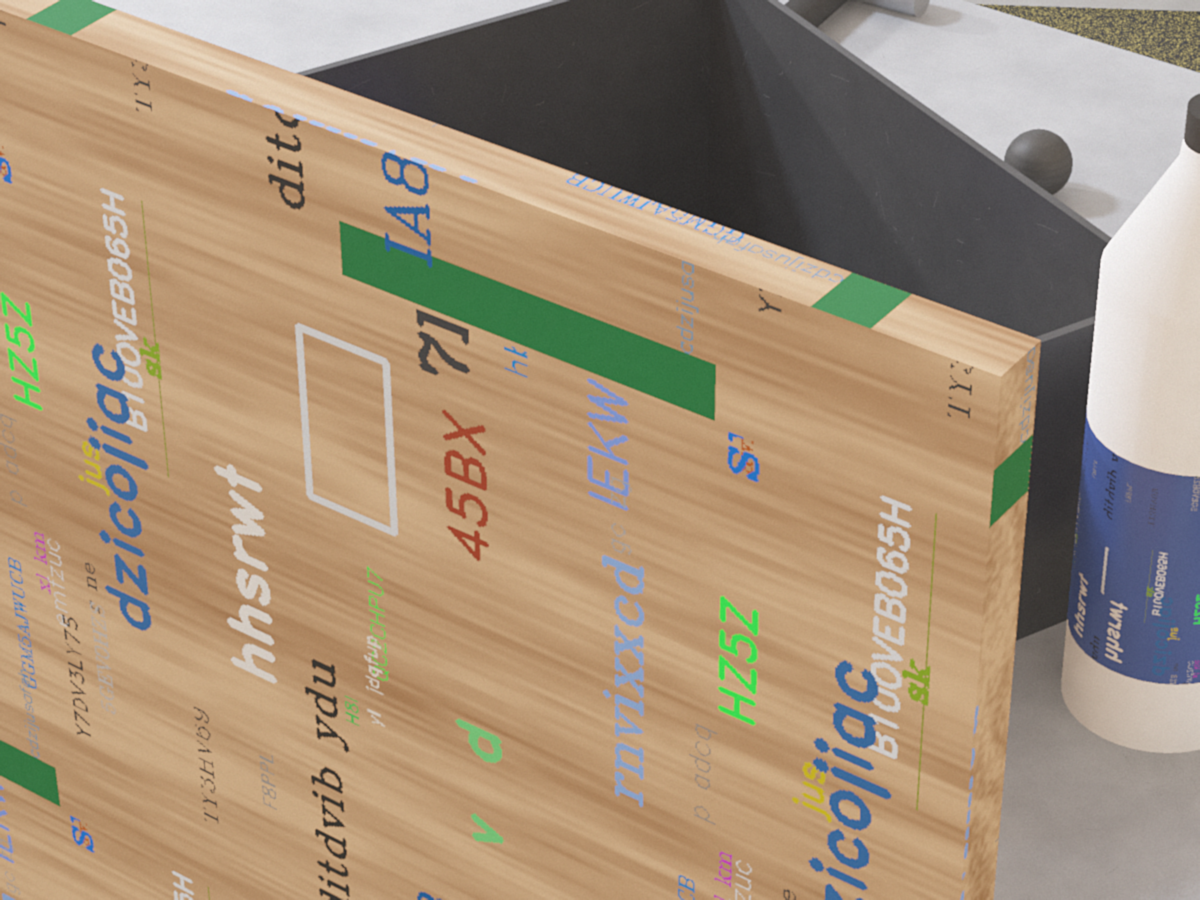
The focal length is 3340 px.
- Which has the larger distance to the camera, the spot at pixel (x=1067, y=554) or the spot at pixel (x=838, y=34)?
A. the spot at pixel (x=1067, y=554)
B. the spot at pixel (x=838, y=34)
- B
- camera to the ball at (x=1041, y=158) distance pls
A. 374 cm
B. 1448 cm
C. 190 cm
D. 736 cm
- C
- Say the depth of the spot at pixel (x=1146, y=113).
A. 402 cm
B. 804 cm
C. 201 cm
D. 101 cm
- C
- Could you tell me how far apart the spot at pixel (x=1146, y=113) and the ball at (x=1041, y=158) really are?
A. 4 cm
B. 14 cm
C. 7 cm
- B
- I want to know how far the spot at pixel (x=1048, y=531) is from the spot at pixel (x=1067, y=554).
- 2 cm
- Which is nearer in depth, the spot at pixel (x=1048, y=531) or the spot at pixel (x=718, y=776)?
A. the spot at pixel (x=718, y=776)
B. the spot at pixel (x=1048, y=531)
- A
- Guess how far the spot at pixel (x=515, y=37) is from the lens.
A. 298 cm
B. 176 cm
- B
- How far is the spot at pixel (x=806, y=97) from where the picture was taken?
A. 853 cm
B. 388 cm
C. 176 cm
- C
